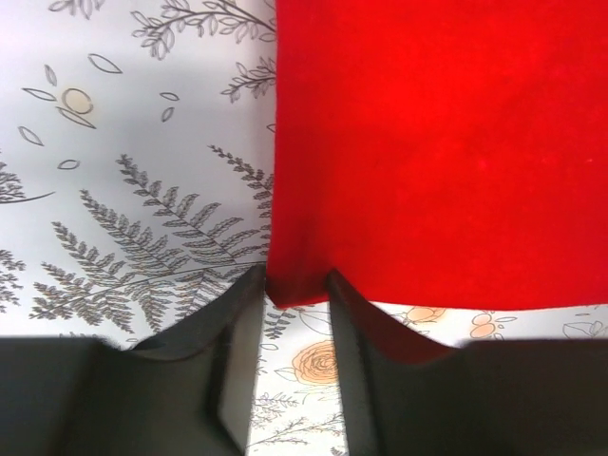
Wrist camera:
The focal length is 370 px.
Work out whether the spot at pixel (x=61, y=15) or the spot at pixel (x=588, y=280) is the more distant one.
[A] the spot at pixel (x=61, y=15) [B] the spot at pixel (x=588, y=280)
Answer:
B
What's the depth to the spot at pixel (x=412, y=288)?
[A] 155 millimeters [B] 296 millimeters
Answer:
A
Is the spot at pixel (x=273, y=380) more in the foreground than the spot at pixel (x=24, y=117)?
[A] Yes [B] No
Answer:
B
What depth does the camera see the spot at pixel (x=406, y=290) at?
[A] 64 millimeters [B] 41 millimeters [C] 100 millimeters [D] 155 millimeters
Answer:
D
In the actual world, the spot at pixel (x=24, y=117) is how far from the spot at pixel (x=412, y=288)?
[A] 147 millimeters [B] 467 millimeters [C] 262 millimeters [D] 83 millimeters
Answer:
A
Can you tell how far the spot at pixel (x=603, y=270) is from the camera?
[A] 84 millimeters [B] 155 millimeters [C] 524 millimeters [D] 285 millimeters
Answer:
B
